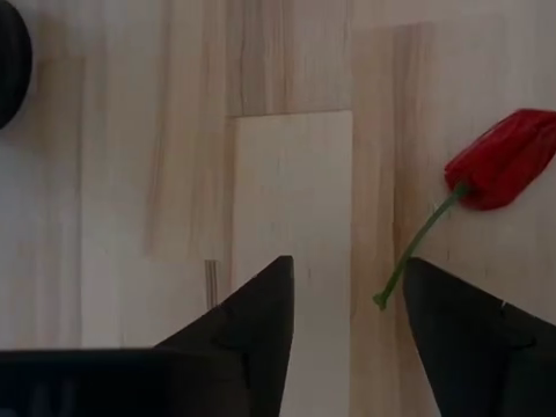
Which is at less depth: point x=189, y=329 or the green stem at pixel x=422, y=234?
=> Point x=189, y=329
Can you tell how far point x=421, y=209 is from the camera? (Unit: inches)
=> Approx. 4.4 inches
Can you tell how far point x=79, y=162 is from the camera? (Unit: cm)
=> Approx. 16.4 centimeters
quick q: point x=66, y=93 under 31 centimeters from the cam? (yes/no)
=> Yes
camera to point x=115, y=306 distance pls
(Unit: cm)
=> Approx. 15.7 centimeters
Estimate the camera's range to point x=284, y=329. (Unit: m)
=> Approx. 0.087 meters
